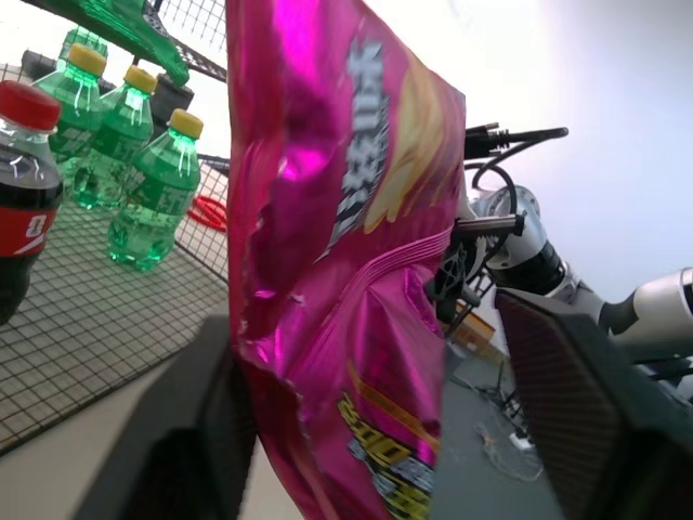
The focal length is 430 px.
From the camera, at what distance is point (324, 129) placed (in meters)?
0.069

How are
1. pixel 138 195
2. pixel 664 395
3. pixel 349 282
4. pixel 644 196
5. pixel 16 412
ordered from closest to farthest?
pixel 664 395, pixel 349 282, pixel 16 412, pixel 138 195, pixel 644 196

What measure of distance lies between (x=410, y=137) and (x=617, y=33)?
3.969 ft

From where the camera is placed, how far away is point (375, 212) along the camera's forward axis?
0.291ft

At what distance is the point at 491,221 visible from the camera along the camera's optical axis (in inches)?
10.10

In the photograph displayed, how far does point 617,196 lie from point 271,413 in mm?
1202

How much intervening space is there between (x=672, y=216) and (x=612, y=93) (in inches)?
12.94

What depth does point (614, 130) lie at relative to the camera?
1022 millimetres

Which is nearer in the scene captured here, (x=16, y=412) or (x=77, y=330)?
(x=16, y=412)

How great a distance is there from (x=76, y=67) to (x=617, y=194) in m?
1.133

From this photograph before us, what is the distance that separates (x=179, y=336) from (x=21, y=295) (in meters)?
0.124

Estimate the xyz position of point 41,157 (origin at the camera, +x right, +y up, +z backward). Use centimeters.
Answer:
(-17.6, 6.3, -24.5)

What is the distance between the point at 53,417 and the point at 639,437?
0.291 metres

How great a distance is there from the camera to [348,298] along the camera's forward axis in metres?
0.089

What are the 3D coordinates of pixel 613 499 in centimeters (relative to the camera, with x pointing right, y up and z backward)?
(4.3, -3.7, -6.7)

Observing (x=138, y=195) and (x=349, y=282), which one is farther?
(x=138, y=195)

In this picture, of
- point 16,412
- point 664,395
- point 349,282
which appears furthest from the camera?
point 16,412

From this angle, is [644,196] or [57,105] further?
[644,196]

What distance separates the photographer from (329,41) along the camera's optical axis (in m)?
0.068

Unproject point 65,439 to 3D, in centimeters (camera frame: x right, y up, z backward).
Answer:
(-15.9, -10.0, -24.1)

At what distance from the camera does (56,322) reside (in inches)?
12.19

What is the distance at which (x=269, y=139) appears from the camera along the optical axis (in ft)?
0.217

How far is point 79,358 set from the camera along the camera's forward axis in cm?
29.4
